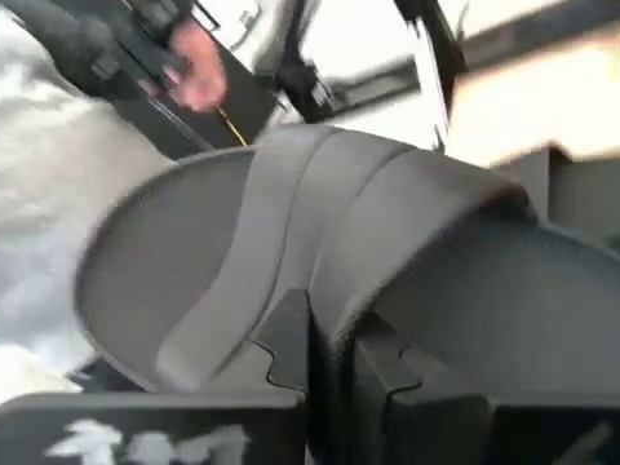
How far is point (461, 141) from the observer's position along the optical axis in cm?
56.5

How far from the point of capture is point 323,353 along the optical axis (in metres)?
0.085

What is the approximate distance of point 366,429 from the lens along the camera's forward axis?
0.067 meters

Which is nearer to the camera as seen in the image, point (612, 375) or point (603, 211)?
point (612, 375)

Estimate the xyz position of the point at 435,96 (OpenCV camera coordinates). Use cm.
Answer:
(16.8, -18.4, 57.9)

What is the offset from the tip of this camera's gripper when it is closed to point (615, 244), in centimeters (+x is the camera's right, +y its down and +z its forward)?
(25.0, -0.9, 25.5)

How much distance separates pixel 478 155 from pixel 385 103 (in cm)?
22.6

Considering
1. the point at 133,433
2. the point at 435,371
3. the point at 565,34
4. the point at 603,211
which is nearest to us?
the point at 133,433

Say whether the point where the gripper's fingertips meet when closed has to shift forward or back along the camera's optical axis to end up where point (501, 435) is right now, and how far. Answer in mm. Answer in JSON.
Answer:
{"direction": "back", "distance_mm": 73}

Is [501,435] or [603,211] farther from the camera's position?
[603,211]

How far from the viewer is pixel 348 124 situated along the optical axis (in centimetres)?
74.9

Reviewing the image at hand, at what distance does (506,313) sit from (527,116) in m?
0.462

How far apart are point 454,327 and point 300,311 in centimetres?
6.9

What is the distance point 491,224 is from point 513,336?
3.7 cm

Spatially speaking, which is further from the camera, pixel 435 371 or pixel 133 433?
pixel 435 371

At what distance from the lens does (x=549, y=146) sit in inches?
15.85

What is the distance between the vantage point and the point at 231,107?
258.1 centimetres

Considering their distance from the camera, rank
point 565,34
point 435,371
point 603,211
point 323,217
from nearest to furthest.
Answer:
1. point 435,371
2. point 323,217
3. point 603,211
4. point 565,34

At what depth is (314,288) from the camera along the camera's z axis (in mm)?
100

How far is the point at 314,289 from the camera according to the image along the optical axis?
0.327 feet

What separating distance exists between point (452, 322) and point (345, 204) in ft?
0.196

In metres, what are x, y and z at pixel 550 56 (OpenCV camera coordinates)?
(0.300, -0.221, 0.547)

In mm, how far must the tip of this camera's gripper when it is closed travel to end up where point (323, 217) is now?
23

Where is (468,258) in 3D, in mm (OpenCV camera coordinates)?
(52, 9, 143)

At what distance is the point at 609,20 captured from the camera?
1.667ft

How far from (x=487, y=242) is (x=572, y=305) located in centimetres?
3.0
